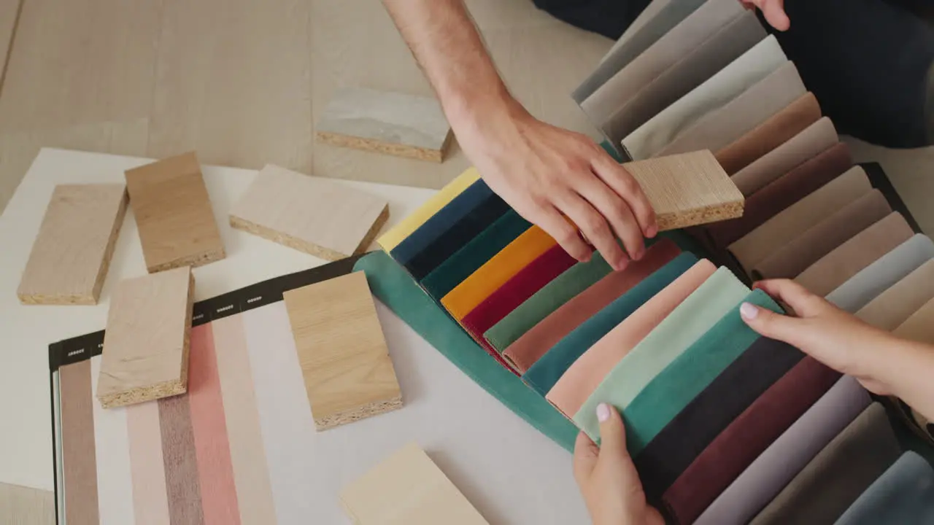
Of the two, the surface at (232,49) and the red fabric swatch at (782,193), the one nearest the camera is the red fabric swatch at (782,193).
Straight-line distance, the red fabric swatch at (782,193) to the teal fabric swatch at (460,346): 326 mm.
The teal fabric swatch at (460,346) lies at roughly 1143 mm from the camera.
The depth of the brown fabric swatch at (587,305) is 1044 mm.
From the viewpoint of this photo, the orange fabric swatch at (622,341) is 992 mm away.
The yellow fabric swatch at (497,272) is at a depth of 1068 mm.
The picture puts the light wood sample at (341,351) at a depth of 1127 mm.
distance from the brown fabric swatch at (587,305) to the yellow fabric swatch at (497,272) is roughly 83 mm
